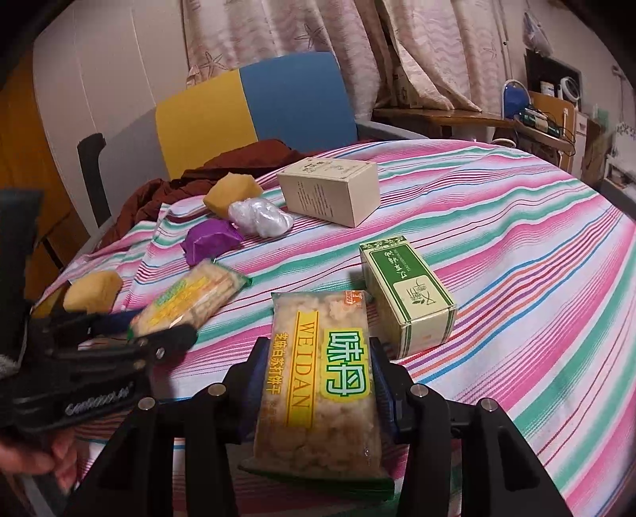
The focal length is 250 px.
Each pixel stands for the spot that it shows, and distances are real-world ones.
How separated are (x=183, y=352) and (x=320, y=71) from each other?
1.00 m

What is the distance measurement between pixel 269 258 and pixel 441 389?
172 mm

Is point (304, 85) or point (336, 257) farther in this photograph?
point (304, 85)

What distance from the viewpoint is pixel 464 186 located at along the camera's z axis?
24.7cm

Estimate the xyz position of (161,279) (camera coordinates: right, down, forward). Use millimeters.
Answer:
(-167, 1, 225)

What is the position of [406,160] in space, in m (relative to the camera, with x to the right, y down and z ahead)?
(0.142, -0.187, 0.336)

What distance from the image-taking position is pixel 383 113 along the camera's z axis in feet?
2.93

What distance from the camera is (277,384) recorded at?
9.4 centimetres

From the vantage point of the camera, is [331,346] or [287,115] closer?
[331,346]

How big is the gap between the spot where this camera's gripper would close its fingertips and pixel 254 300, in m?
0.07

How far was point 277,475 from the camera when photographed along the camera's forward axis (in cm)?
6.7

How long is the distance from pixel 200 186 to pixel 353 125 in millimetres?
640

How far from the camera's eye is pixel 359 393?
0.09 meters

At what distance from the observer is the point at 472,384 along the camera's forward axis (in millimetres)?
94

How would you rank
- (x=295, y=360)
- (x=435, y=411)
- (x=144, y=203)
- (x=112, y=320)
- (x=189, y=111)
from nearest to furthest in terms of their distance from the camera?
(x=435, y=411) < (x=295, y=360) < (x=112, y=320) < (x=144, y=203) < (x=189, y=111)

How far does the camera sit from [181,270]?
23.1cm

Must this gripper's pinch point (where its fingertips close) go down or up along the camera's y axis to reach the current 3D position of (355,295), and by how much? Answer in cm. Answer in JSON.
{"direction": "up", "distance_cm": 2.8}

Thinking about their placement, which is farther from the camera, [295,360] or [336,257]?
[336,257]

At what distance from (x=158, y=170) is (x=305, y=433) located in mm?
1034

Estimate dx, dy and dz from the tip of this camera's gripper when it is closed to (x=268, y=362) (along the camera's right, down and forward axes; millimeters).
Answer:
(-22, 1, -28)

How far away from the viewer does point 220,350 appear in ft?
0.47

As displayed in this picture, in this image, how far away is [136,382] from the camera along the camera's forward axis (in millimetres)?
82

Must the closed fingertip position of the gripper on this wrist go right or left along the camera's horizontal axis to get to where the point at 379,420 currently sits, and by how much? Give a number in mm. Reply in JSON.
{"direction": "right", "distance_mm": 23}

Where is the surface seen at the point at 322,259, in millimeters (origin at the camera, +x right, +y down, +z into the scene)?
(4, -15, 197)

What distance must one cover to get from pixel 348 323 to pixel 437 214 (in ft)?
0.54

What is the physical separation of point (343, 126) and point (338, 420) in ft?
3.11

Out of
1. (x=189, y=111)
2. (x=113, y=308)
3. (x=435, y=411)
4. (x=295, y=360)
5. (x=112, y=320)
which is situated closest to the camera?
(x=435, y=411)
